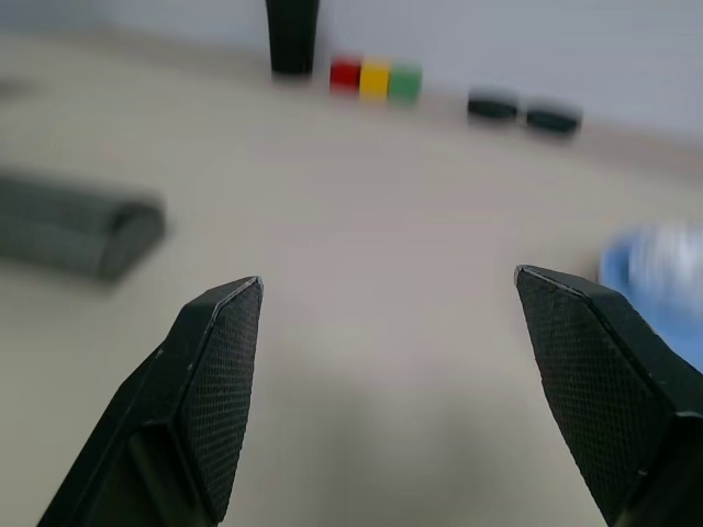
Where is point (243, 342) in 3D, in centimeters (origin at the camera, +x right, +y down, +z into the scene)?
(-2.0, 1.6, 8.7)

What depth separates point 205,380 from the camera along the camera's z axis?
0.066m

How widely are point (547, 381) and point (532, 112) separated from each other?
0.560 meters

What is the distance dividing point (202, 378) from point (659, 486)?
0.217 feet

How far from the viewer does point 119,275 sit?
24.7cm

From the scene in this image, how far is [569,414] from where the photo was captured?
0.078 meters

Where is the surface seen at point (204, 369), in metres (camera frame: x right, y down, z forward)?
(-0.021, 0.017, 0.066)

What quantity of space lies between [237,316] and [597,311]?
64mm

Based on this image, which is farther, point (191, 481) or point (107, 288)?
point (107, 288)

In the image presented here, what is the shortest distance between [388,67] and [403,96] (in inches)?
1.76

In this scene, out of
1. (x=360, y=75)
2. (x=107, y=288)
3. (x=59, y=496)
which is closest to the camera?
(x=59, y=496)

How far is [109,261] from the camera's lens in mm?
234

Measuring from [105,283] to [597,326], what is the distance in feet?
0.807

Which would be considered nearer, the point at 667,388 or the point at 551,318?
the point at 667,388

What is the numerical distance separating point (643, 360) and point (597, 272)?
242mm

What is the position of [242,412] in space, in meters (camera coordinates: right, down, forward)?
(-0.020, 0.029, 0.084)

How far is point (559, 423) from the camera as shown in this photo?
0.083 meters

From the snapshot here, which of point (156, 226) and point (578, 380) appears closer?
point (578, 380)

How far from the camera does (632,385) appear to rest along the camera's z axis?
2.43 inches

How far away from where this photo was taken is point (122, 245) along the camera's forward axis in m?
0.241

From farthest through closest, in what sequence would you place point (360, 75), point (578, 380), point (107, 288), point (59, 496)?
point (360, 75), point (107, 288), point (578, 380), point (59, 496)

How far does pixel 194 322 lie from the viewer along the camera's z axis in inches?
2.82

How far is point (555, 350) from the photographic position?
8.4cm
